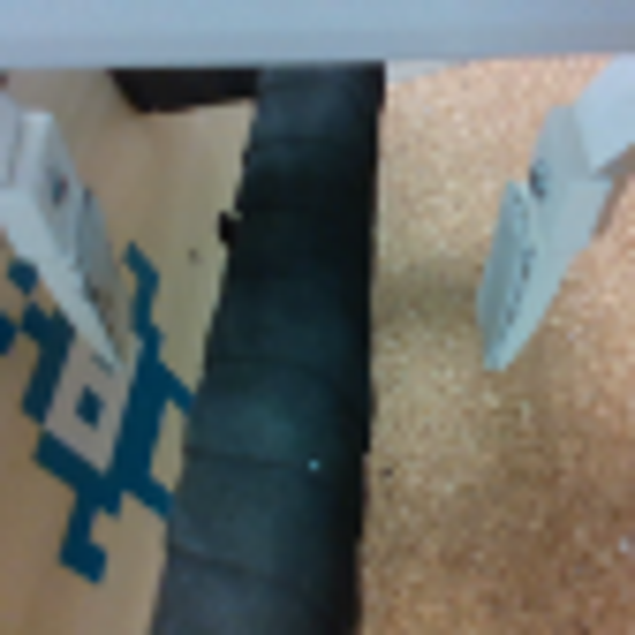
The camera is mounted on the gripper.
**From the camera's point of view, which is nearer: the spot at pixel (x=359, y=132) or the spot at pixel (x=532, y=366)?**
The spot at pixel (x=359, y=132).

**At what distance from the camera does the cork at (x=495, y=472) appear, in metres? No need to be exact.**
0.26 m.

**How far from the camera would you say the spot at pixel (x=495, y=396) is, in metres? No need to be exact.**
0.28 m.

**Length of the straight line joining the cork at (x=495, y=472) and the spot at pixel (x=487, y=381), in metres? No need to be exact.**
0.03 m.

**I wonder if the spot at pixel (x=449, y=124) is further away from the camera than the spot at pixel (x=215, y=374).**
Yep.

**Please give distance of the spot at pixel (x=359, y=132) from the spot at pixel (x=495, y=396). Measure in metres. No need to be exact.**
0.15 m.

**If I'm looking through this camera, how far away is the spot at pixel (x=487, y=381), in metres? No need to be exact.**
0.28 m.

